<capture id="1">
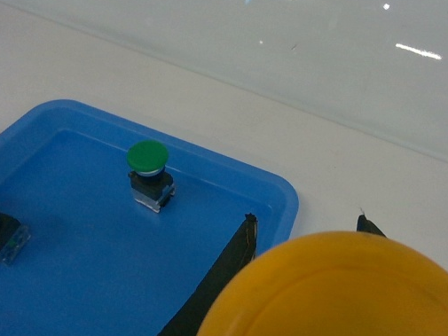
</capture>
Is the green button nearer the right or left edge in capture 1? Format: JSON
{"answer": "left"}
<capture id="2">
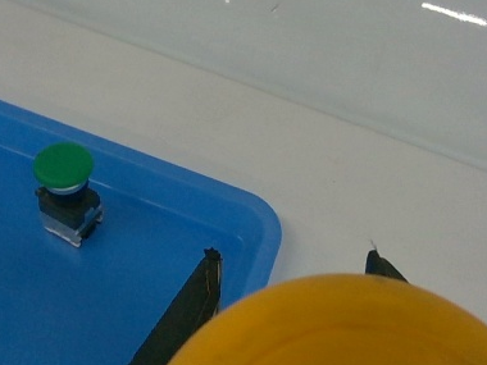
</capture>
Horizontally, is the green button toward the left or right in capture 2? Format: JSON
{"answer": "left"}
